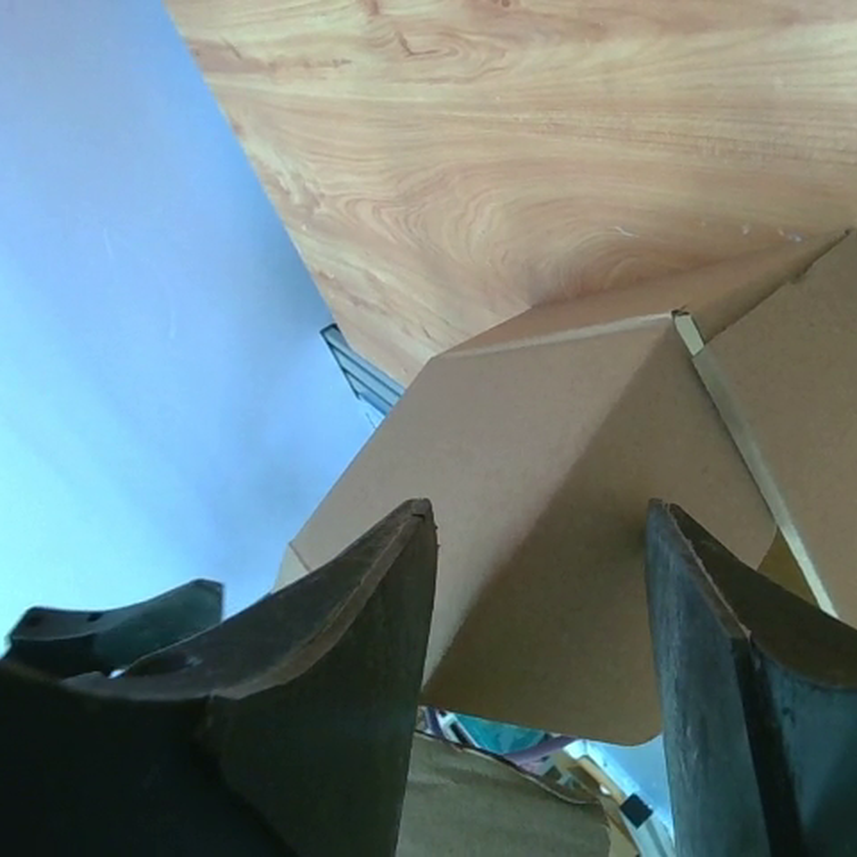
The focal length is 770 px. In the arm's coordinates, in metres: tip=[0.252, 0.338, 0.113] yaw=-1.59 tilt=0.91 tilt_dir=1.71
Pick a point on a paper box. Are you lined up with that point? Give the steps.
Paper box: pixel (711, 388)
Spot straight below the gripper: (508, 516)
Offset right in the image: about 0.006 m
Offset up in the image: about 0.006 m
Image right, in the arm's axes = (cos(yaw), sin(yaw)) = (cos(-1.59), sin(-1.59)) = (-0.019, -1.000)
Image up, in the arm's axes = (-sin(yaw), cos(yaw)) = (1.000, -0.019)
Move = offset right * image right + offset up * image up = 0.006 * (-0.019, -1.000) + 0.006 * (1.000, -0.019) = (0.006, -0.006) m
Goal = tip + move = (0.252, 0.338) + (0.006, -0.006) = (0.258, 0.332) m
Length of the move = sqrt(0.006^2 + (-0.006)^2) = 0.008 m
Lined up (within 0.02 m)? 0.008 < 0.02, so yes
